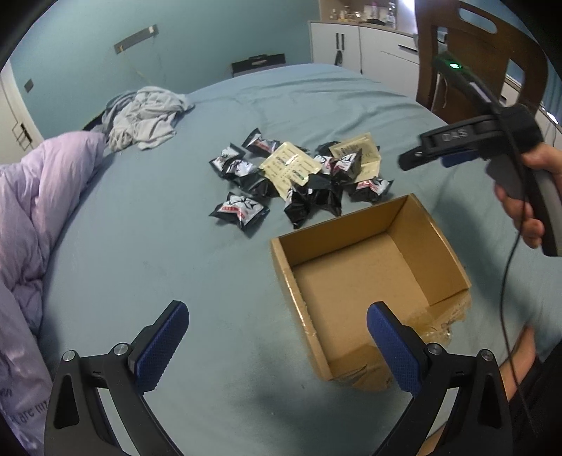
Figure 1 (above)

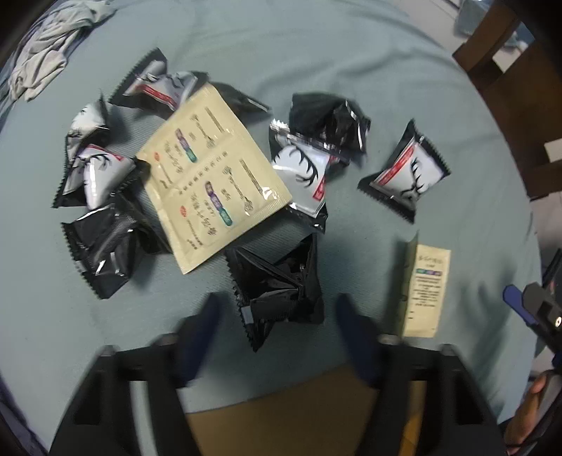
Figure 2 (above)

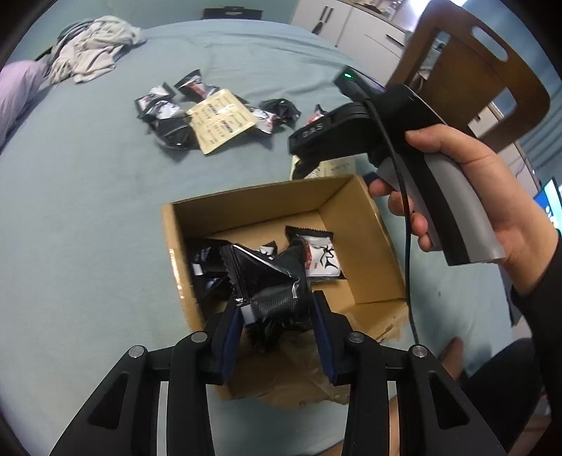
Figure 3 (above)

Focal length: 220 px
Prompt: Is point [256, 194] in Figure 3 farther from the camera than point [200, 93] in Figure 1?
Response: No.

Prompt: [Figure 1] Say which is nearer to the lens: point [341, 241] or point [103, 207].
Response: Point [341, 241].

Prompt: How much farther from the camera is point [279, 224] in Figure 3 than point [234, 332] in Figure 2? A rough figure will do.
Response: 11 cm.

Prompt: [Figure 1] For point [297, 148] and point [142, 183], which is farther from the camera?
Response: Point [142, 183].

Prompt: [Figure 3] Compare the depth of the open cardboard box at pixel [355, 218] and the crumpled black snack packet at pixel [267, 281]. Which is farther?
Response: The open cardboard box.

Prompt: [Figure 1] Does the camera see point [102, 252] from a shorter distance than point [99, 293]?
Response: No.

